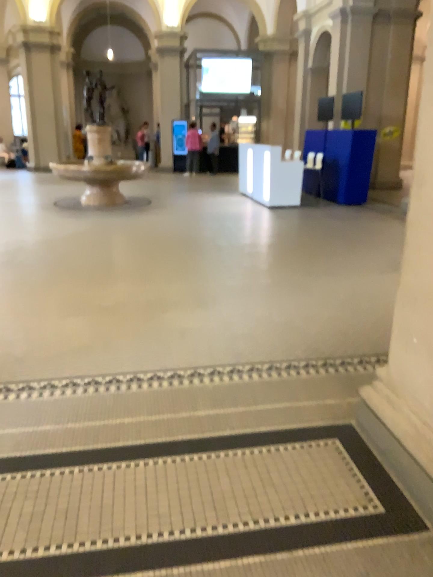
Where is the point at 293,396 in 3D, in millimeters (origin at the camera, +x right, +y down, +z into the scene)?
(424, 616, 2721)

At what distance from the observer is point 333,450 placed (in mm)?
2270

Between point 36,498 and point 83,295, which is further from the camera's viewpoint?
point 83,295

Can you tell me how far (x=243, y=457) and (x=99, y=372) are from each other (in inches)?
46.8

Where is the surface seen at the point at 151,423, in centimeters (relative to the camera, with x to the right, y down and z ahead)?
(-34, 70, 247)

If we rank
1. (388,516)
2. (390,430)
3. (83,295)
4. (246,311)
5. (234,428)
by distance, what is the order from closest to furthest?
(388,516)
(390,430)
(234,428)
(246,311)
(83,295)

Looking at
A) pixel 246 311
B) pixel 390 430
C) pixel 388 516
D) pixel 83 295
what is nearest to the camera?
pixel 388 516

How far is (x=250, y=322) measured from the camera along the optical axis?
3.81 metres

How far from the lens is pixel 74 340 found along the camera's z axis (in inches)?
136

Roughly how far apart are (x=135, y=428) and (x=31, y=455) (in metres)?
0.49

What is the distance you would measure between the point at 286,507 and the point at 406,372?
2.51 feet

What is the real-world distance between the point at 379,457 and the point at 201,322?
6.18ft

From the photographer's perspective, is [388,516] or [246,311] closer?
[388,516]

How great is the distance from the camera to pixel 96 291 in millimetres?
4480

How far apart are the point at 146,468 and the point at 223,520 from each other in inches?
17.6

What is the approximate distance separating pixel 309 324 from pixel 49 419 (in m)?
2.05

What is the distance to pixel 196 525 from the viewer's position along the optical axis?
184 centimetres

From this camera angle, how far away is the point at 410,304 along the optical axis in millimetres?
2039

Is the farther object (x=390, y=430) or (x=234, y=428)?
(x=234, y=428)

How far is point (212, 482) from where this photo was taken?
6.78 feet

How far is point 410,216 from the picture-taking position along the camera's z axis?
6.64 ft

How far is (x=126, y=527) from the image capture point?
183 centimetres

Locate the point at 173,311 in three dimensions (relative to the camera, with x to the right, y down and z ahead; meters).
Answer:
(-0.36, 0.20, 4.04)
